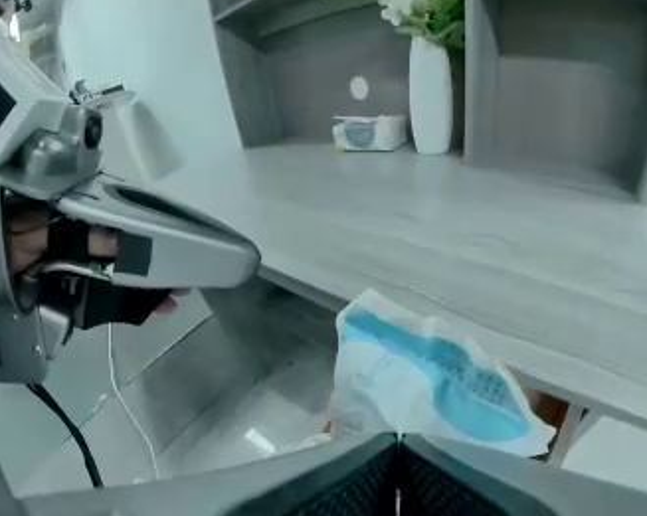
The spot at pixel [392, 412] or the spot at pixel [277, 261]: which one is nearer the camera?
spot at pixel [392, 412]
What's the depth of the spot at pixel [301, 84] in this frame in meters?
0.719
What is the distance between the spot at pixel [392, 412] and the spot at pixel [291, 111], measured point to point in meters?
0.829
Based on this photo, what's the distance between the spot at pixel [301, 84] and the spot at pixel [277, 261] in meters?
0.613
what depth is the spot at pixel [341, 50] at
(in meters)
0.594
